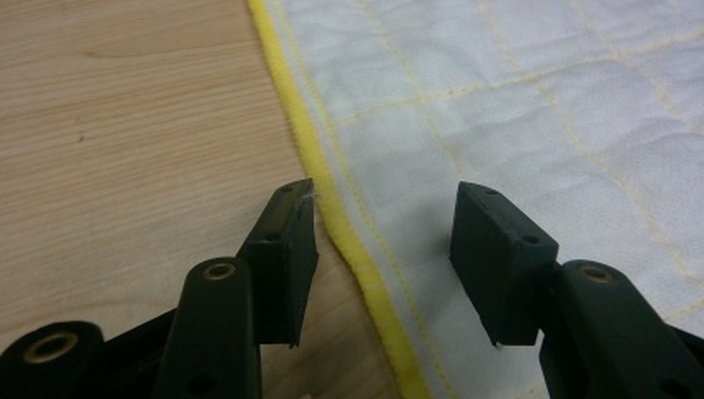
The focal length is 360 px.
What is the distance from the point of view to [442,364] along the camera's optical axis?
0.097 m

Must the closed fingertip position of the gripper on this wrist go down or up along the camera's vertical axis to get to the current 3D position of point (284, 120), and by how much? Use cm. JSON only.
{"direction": "up", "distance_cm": 3.0}

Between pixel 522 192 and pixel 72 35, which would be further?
pixel 72 35

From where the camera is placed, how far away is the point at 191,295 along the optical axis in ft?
0.207

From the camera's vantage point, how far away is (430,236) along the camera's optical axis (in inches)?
4.45

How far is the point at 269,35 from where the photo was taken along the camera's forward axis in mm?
148

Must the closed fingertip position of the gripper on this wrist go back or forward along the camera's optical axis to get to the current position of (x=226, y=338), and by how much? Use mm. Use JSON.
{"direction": "back", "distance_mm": 57}

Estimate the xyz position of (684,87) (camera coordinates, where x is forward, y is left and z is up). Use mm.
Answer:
(143, -133, 45)

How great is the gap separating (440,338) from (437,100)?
8.5 centimetres

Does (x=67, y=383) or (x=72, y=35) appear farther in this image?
(x=72, y=35)

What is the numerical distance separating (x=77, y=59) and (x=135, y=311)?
104 mm

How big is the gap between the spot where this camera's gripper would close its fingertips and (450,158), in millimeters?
33

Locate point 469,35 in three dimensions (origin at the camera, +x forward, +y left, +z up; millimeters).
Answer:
(154, -50, 70)

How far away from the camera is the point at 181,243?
4.26 inches

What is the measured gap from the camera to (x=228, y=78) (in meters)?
0.137

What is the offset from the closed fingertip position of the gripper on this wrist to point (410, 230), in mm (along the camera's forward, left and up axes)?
(2, -9, -8)

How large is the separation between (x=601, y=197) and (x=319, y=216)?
96 millimetres

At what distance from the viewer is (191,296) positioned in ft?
0.206

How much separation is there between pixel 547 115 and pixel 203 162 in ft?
0.415

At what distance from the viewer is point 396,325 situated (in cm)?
10.1

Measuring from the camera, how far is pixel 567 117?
5.34 inches

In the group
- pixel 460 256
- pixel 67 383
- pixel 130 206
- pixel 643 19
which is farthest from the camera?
pixel 643 19

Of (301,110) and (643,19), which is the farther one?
(643,19)

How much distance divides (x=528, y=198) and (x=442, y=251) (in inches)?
1.44

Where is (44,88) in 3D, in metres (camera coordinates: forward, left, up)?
(0.131, 0.113, 0.041)

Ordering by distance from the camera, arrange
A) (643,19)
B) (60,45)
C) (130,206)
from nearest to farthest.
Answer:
(130,206) < (60,45) < (643,19)

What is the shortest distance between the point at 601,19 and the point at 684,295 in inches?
4.90
